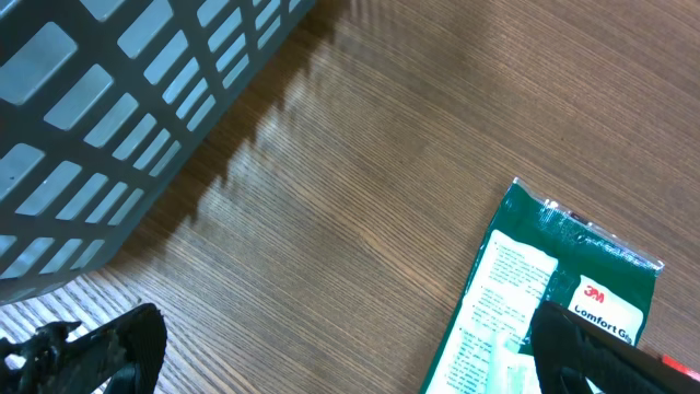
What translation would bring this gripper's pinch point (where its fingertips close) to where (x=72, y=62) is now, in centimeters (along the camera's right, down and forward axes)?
(-9.6, -8.1, 2.7)

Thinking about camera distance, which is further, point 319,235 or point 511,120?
point 511,120

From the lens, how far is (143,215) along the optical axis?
262 millimetres

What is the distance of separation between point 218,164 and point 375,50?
0.163 metres

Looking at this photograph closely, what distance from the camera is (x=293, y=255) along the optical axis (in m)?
0.264

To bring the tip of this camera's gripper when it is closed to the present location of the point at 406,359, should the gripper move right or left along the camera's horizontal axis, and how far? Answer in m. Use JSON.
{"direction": "right", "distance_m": 0.041}

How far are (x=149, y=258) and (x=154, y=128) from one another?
0.114m

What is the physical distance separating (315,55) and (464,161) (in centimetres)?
15.3

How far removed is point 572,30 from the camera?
0.323 meters

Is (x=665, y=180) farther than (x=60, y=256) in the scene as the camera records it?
Yes

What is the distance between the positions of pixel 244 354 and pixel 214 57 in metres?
0.195

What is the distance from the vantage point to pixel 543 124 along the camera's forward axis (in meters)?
0.301

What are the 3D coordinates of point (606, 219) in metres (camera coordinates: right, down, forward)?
(0.208, 0.018, 0.287)

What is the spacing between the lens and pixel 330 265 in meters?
0.265

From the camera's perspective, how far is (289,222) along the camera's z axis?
0.883ft

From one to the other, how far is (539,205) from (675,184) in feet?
0.419

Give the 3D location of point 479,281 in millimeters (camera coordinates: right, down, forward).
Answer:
(93, 61, 257)

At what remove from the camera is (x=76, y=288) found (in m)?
0.250

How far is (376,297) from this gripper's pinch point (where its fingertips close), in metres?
0.173

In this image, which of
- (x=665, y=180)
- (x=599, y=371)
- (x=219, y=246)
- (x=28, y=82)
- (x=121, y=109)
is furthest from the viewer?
(x=665, y=180)

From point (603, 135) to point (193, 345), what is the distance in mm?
368

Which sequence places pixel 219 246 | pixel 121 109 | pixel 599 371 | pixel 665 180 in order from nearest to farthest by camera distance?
pixel 599 371 → pixel 121 109 → pixel 219 246 → pixel 665 180

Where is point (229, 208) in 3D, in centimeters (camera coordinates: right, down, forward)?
(-9.2, 0.8, 26.8)

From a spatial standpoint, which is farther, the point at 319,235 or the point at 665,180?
the point at 665,180

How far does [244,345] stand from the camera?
249 mm

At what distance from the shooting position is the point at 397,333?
258 millimetres

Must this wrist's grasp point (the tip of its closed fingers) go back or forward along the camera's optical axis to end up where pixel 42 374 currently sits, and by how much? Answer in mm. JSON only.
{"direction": "back", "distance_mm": 35}
